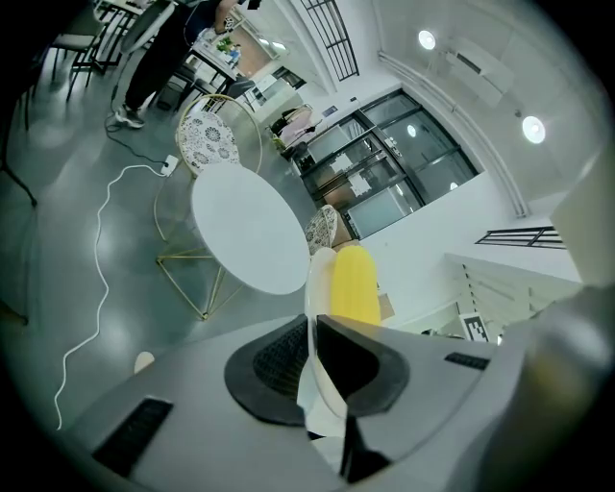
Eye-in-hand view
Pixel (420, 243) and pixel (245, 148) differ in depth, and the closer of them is pixel (245, 148).
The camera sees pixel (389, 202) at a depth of 11 ft.
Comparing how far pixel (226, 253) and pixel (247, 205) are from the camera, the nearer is pixel (226, 253).
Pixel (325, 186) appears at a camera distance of 13 ft.
